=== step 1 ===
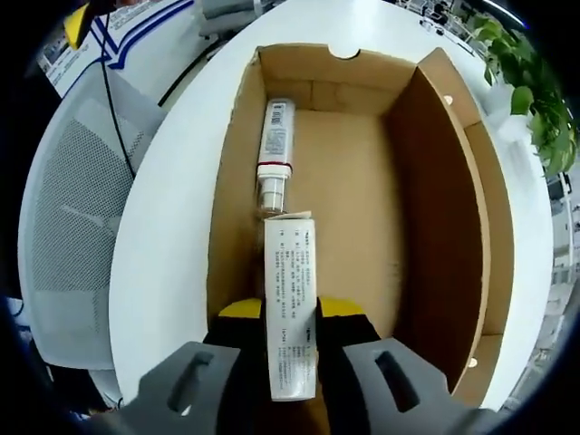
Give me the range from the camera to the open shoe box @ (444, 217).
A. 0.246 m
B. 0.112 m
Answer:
B.
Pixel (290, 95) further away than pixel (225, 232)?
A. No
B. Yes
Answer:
B.
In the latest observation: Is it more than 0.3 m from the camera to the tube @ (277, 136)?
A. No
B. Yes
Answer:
A.
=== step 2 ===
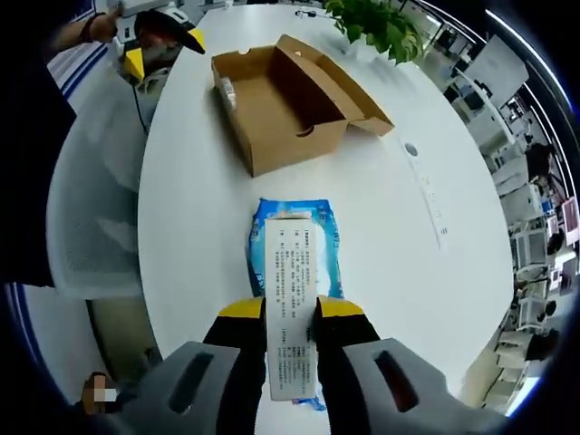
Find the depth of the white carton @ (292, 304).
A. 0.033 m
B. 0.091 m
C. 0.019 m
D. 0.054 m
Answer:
B.
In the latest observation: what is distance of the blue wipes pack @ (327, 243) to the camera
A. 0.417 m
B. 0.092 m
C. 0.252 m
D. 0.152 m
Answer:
C.
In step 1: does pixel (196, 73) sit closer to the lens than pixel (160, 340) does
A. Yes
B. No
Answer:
B.
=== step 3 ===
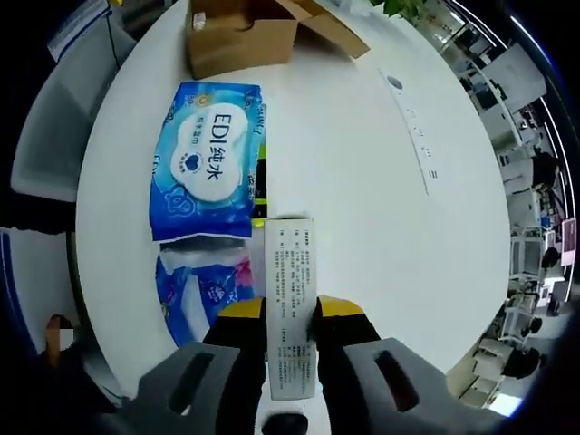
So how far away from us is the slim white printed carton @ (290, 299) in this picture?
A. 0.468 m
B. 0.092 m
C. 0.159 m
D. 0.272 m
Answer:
B.
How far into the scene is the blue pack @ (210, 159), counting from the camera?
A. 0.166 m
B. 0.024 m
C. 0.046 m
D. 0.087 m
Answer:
A.
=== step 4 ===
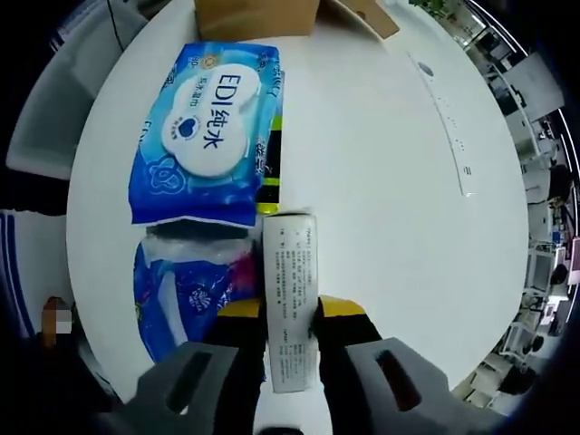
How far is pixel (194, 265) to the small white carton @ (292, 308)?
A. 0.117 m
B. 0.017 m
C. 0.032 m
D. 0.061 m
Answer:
D.
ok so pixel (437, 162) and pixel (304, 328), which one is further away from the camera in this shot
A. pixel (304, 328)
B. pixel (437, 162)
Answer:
B.
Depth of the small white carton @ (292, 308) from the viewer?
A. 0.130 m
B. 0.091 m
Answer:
B.
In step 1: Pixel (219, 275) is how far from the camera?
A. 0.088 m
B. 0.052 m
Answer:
A.
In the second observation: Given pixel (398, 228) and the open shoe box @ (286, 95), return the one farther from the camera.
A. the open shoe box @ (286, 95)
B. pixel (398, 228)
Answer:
A.
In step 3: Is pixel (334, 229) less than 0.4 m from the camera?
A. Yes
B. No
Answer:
A.
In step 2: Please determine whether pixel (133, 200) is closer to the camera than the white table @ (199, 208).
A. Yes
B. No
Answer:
B.
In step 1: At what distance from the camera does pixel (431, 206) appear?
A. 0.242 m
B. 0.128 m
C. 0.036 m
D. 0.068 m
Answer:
B.
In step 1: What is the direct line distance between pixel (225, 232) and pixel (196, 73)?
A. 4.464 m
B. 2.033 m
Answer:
B.
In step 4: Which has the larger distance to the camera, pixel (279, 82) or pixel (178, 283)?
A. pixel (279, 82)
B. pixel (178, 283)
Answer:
A.
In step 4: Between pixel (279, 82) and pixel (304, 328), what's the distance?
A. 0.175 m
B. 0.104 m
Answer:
A.
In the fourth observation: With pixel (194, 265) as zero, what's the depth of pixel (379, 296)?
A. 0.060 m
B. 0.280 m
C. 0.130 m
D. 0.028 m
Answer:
A.
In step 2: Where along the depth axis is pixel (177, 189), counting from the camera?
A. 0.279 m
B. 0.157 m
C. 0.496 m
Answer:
A.
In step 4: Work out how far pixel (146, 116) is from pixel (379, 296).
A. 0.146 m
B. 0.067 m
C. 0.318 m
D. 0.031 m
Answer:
C.
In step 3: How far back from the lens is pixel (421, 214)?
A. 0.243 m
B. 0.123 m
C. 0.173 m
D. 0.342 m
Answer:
A.
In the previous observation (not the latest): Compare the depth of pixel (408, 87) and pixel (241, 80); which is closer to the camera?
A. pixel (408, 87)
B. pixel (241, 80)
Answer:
B.
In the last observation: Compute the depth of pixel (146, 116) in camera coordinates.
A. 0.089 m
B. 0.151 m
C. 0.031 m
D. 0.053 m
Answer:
B.
